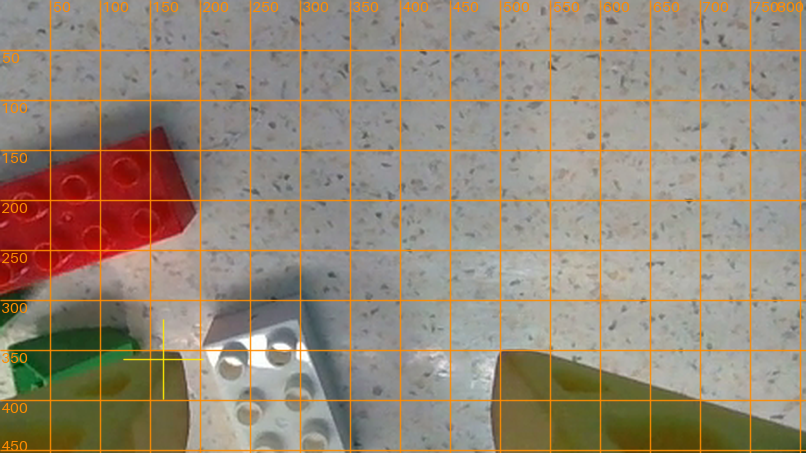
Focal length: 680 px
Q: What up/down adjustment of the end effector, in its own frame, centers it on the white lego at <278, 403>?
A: down: 9.6 cm
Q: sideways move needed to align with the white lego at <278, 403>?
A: left: 1.7 cm
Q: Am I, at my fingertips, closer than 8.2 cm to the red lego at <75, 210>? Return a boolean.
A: false
